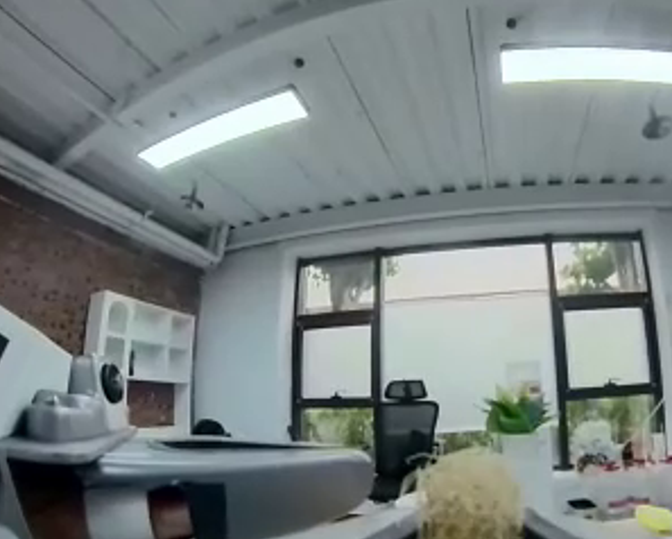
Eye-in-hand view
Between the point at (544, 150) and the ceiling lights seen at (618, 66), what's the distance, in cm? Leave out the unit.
122
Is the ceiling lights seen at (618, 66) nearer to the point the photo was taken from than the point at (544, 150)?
yes
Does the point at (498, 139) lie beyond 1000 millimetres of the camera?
yes
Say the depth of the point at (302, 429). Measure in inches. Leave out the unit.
134
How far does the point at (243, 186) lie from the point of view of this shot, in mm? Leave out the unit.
3369
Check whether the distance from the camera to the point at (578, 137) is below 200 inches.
yes
